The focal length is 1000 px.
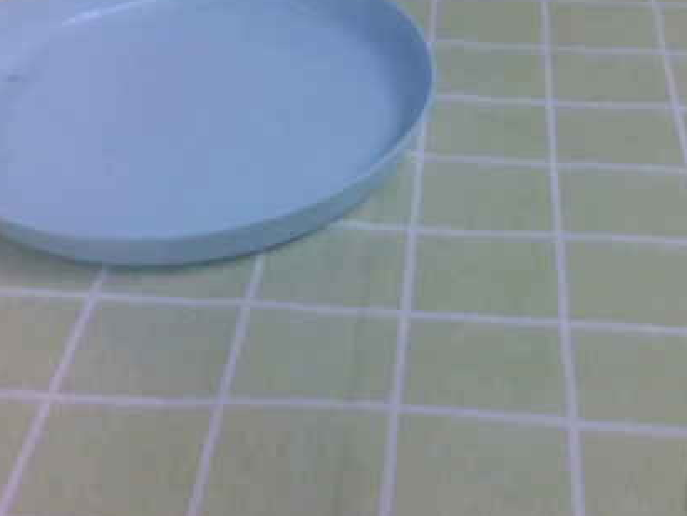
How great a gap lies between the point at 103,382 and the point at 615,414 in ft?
0.470

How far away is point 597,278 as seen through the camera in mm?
315

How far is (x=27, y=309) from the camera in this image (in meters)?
0.308

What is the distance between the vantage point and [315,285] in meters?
0.314

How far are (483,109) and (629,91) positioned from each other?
5.9cm

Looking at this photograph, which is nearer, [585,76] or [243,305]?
[243,305]

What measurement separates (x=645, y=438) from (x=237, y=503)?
0.110 metres

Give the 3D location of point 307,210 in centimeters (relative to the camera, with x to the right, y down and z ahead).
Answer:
(-1.1, -1.5, 31.7)

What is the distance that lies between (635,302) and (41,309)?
0.181 metres

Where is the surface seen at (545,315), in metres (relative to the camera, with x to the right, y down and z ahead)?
(0.061, 0.018, 0.304)

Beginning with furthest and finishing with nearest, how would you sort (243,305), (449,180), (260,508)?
(449,180) → (243,305) → (260,508)

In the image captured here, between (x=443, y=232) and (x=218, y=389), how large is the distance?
9.4 cm

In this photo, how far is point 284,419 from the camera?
27.7 cm

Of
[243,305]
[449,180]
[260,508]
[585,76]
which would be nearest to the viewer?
[260,508]

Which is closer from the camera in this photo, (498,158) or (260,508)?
(260,508)

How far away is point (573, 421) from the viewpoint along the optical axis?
10.86 inches

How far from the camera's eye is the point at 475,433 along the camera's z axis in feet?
0.897

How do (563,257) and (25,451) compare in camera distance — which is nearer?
(25,451)

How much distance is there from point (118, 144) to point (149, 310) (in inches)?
3.16

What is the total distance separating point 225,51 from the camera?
0.402m

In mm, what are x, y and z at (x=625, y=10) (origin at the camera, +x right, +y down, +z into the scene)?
(122, -107, 431)

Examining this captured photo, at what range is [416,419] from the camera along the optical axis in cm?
27.6

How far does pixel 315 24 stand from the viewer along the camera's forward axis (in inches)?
16.19
